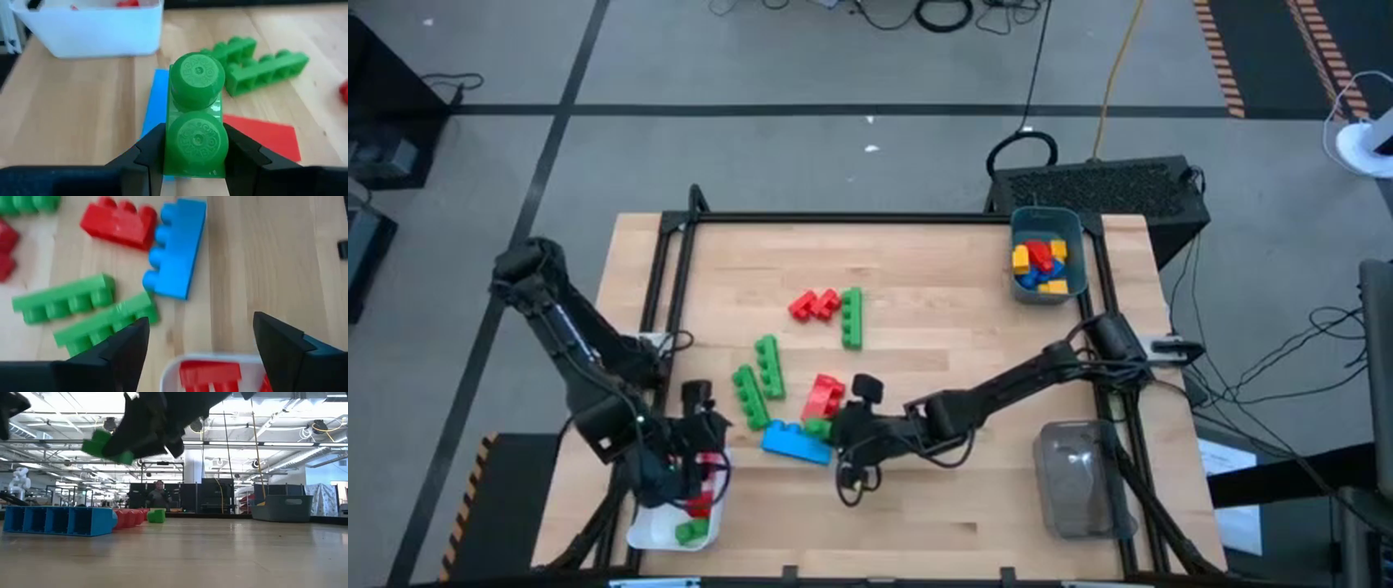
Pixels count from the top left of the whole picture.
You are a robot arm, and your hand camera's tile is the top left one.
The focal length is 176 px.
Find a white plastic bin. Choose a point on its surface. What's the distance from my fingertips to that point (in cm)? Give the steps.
Where the fingertips would meet: at (192, 128), depth ~ 10.9 cm
White plastic bin: at (87, 24), depth ~ 23.1 cm
Forward = object depth - fingertip depth = 23.1 - 10.9 = 12.2 cm
Right of the fingertips ~ -12.7 cm
Down from the fingertips ~ -11.6 cm
Total distance = sqrt(forward**2 + right**2 + down**2) = sqrt(12.2**2 + (-12.7)**2 + (-11.6)**2) = 21.1 cm
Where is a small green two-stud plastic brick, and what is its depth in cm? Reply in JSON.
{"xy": [196, 131], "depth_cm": 7.4}
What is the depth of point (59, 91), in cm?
24.5
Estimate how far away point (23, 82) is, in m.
0.253
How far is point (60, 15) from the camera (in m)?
0.215
